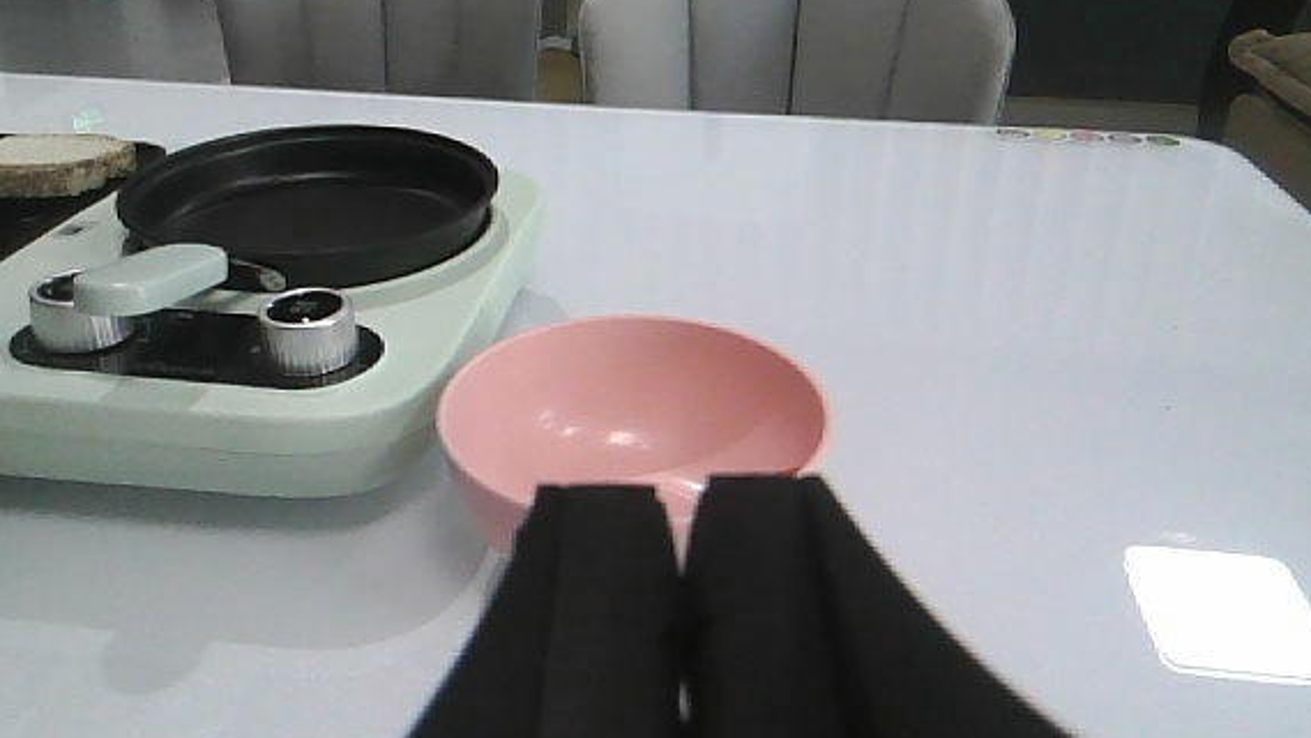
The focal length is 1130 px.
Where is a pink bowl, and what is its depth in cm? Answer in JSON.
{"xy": [657, 402], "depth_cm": 43.9}
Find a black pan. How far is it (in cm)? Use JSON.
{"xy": [335, 206], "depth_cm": 55.2}
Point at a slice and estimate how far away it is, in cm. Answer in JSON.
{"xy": [12, 164], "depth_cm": 52.7}
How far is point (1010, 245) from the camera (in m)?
0.678
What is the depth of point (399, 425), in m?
0.389
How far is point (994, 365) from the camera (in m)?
0.544
